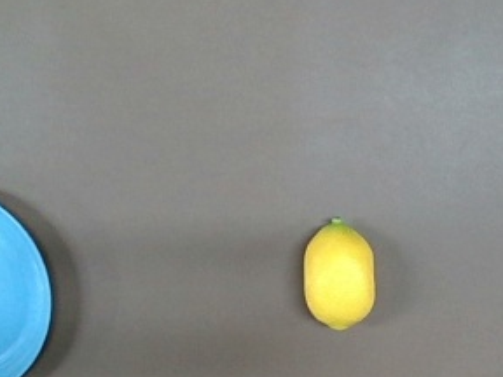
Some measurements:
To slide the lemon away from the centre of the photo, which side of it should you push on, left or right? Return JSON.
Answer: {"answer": "left"}
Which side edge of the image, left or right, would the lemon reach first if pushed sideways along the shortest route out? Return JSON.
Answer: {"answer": "right"}
